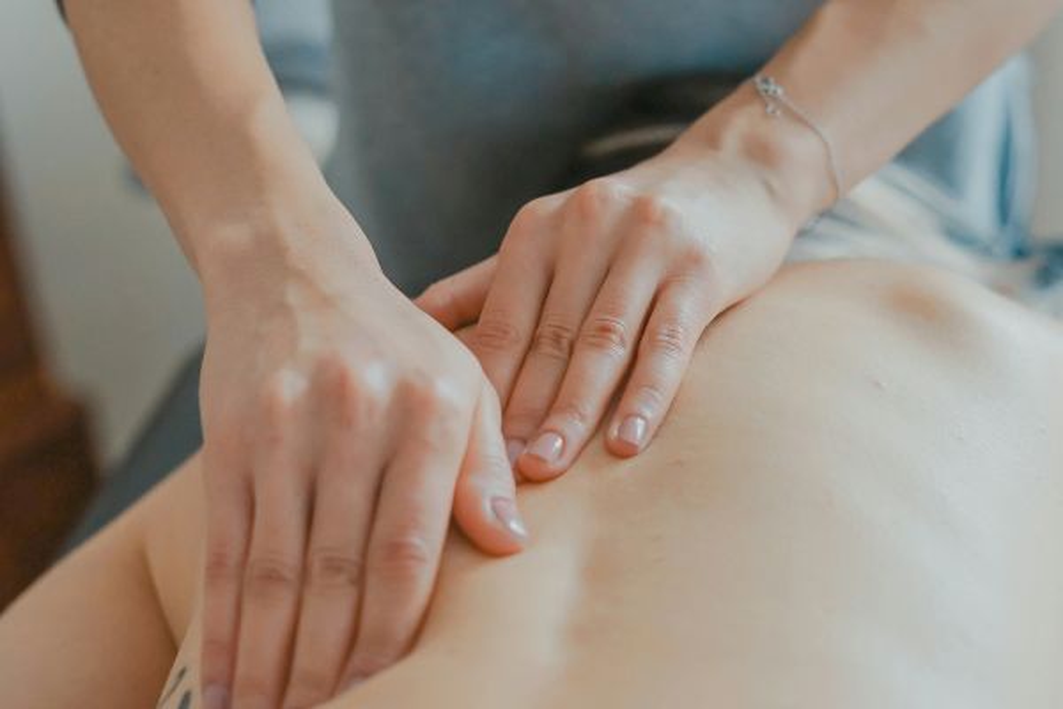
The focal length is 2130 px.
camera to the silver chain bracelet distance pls Looking through the camera, the silver chain bracelet is about 0.811 m away.
